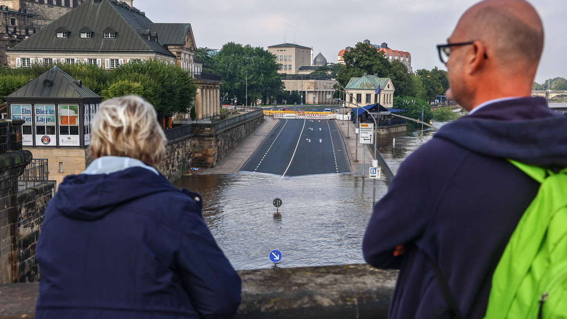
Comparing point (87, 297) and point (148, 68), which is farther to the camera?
point (148, 68)

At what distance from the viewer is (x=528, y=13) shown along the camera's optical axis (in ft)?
6.60

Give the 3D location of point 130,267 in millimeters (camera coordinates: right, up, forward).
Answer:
(-624, -441, 2285)

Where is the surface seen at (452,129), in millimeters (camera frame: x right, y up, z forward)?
(604, 109, 2008)

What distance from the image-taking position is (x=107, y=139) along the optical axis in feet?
7.89

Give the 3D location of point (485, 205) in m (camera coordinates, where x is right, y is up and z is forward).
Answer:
(0.71, -0.16, 1.96)

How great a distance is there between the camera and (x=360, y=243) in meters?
30.9

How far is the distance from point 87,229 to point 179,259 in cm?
40

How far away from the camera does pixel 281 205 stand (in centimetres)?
4006

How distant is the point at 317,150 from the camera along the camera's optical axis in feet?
223

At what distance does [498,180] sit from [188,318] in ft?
4.42

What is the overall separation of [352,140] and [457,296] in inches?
2957

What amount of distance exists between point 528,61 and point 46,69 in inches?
1914

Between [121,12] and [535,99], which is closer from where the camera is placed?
[535,99]

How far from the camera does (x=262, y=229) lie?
34094 millimetres

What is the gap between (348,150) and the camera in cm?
6812

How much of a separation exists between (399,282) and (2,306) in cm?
211

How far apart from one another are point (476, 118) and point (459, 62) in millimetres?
257

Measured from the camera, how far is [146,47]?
5938 cm

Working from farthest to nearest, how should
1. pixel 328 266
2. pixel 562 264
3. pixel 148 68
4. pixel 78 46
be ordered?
pixel 78 46, pixel 148 68, pixel 328 266, pixel 562 264

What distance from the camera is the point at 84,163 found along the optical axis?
32438mm

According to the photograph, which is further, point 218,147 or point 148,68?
point 218,147

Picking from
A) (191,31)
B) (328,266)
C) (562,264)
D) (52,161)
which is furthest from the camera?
(191,31)
